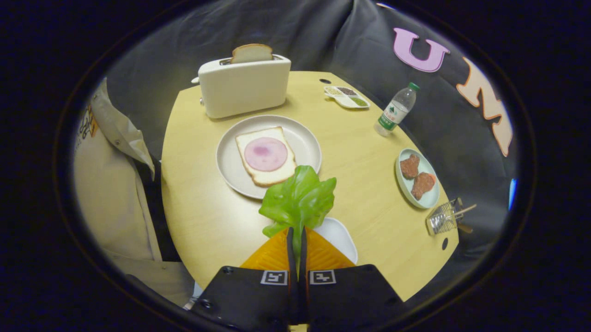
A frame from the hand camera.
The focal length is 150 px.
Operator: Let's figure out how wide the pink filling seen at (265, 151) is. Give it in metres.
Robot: about 0.082 m
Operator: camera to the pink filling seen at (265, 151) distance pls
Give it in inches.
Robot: about 11.0 in
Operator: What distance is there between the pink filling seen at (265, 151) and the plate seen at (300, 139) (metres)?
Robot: about 0.093 m
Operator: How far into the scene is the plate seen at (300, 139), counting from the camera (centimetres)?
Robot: about 33.1 cm
